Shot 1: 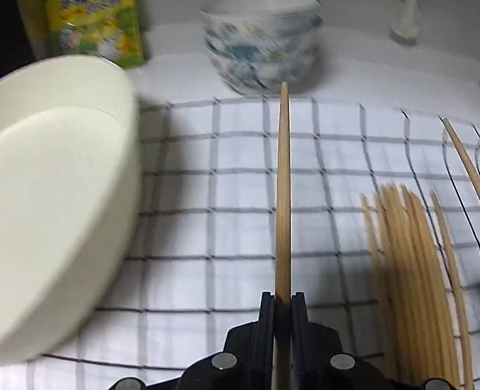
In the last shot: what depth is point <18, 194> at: 22.6 centimetres
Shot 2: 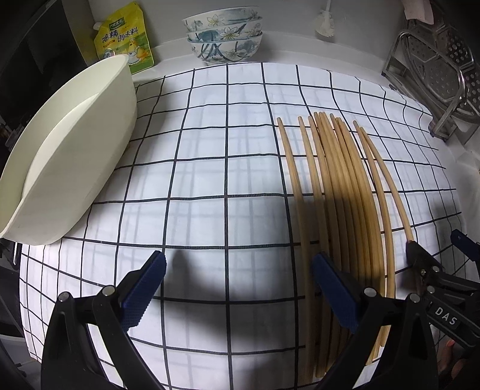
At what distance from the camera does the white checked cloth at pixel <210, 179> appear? 14.8 centimetres
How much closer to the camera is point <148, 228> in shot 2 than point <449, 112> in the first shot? 20.0 centimetres
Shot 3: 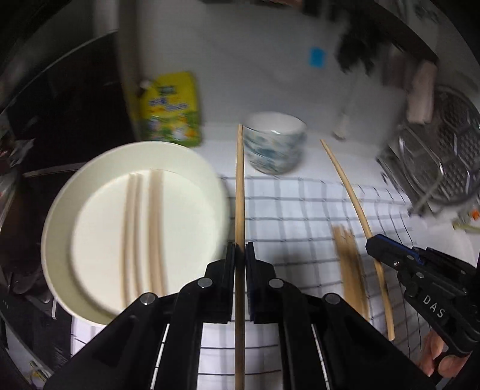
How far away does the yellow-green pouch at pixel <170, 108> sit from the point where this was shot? 33.6 centimetres
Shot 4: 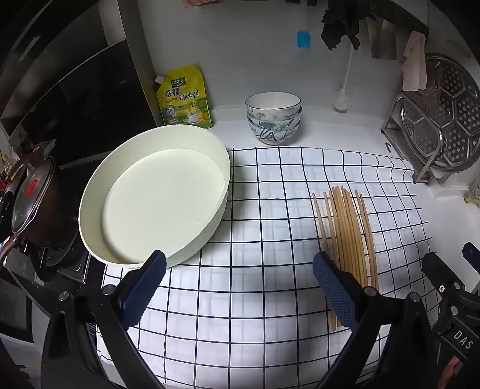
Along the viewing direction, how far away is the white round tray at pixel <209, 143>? 32.3 centimetres
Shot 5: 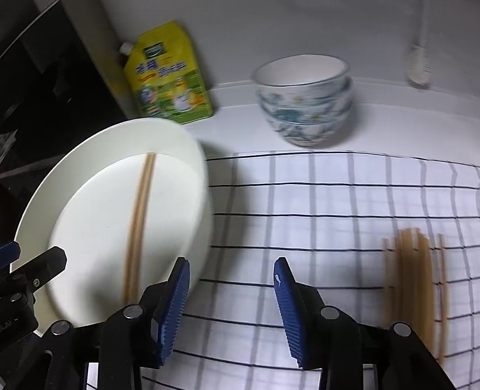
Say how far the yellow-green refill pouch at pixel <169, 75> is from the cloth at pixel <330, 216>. 32.0 centimetres
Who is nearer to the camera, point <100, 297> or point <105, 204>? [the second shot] point <100, 297>
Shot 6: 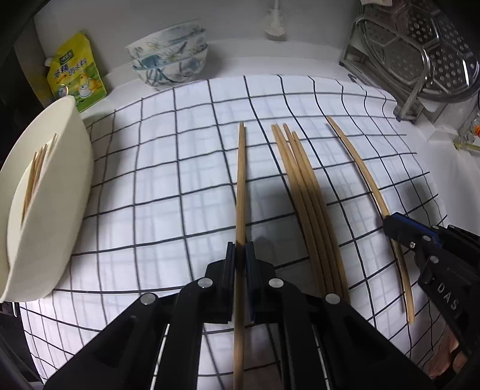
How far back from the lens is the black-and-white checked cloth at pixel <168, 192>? 15.7 centimetres
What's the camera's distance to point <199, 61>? 19.8 centimetres
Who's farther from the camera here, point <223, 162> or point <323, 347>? point <223, 162>
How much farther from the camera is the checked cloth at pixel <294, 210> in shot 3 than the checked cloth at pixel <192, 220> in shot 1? 7.6 centimetres
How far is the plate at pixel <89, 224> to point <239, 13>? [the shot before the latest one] 36.0 centimetres
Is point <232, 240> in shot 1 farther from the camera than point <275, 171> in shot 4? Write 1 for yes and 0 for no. 0
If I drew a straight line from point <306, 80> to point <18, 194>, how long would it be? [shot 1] 33.0 centimetres
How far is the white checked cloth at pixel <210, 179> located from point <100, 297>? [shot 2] 11.6 centimetres
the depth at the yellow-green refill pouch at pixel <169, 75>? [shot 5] 35.8 centimetres
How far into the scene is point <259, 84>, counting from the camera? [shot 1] 28.8 centimetres
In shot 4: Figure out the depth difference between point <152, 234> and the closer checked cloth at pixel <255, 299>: 3.9 centimetres
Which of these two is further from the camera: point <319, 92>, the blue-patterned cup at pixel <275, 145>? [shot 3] point <319, 92>
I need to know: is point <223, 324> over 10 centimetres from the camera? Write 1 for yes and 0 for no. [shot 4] 1
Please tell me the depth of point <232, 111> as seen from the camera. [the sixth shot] 19.9 centimetres
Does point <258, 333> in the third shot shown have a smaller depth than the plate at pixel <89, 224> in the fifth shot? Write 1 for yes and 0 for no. 1
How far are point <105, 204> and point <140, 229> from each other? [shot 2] 5.1 centimetres
